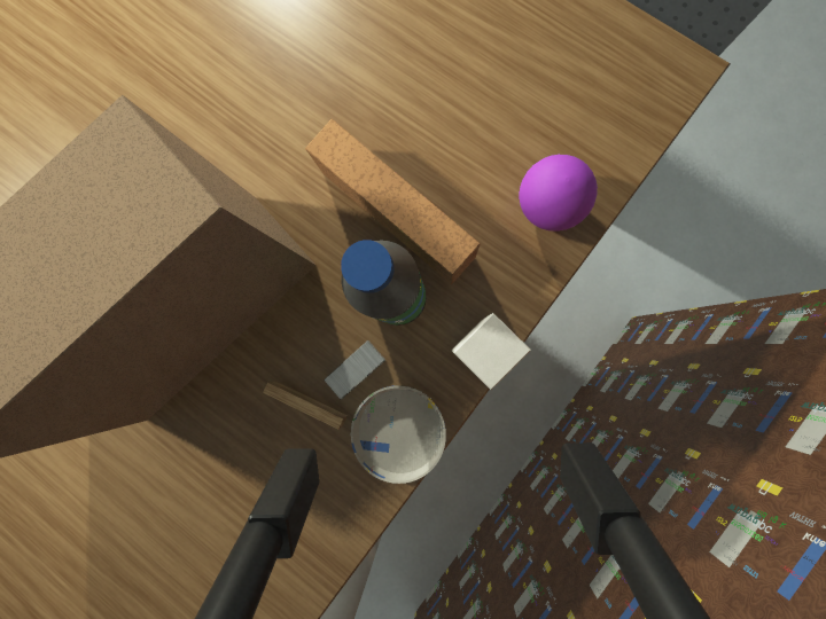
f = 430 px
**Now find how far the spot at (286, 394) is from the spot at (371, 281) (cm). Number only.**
20.6

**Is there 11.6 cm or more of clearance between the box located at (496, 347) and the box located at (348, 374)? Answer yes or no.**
No

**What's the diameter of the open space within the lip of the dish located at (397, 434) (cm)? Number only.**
8.4

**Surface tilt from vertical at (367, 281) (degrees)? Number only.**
90

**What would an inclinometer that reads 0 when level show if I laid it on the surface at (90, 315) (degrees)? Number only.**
0

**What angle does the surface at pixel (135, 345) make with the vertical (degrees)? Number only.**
0

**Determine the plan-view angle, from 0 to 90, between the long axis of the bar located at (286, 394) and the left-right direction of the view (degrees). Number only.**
24

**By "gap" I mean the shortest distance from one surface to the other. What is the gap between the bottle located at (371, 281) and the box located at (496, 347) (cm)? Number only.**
4.6

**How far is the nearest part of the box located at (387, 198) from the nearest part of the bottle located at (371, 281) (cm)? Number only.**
1.6

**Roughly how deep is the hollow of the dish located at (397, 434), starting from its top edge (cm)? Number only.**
1.4

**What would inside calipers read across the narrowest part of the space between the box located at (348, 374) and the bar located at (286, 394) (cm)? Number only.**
1.3

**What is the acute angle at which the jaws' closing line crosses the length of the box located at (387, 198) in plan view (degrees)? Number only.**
43

